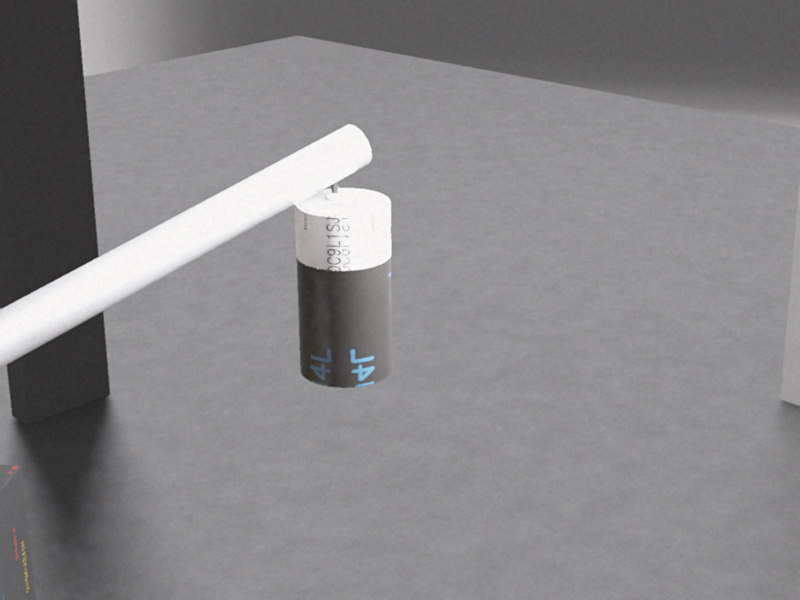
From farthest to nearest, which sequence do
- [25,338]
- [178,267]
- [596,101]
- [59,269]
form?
[596,101] → [59,269] → [178,267] → [25,338]

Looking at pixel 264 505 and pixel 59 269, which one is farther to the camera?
pixel 59 269

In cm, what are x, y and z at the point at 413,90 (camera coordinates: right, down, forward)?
(5.1, -79.3, 567.9)

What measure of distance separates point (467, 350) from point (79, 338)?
84.2cm

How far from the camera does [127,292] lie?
369 millimetres

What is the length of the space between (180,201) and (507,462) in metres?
1.874

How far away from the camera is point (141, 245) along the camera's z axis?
0.371 metres

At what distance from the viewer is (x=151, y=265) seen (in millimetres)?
371

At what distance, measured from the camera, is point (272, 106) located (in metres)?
5.453

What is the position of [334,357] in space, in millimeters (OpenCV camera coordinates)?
(-18, 16, 411)

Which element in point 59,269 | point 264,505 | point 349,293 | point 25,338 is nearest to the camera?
point 25,338

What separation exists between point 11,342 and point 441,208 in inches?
154.79

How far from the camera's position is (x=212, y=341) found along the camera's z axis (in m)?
3.346

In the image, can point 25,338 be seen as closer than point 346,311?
Yes

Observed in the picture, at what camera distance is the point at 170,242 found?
0.374 metres

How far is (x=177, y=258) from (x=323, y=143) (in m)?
0.054

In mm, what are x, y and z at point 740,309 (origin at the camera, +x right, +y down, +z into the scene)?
(795, 22, 3505)

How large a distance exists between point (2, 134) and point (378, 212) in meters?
2.465

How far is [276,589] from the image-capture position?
2374 millimetres

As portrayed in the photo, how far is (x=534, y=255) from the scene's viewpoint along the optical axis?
12.723 feet

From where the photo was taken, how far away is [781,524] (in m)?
2.555

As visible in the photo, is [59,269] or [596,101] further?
[596,101]

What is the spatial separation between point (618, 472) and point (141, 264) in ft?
7.992
